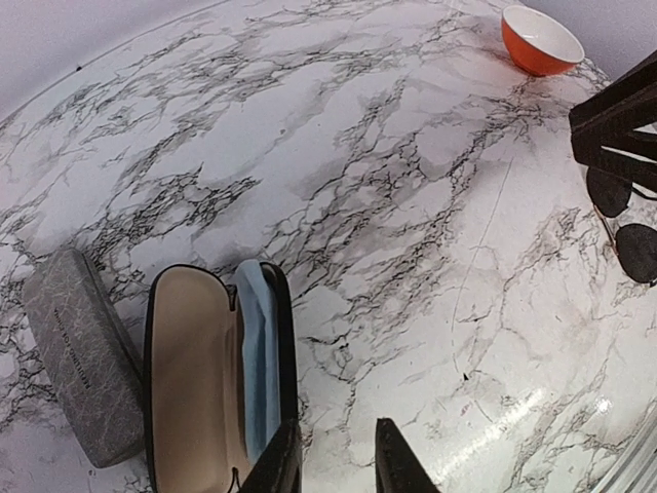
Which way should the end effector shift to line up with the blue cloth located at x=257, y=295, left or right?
Left.
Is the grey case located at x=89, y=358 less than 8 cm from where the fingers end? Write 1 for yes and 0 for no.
0
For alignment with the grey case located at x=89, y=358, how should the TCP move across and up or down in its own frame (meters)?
0.165 m to the left, 0.053 m down.
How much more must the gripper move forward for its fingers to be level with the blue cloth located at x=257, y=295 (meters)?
0.112 m.
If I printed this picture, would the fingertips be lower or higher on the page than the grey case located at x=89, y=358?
Lower.
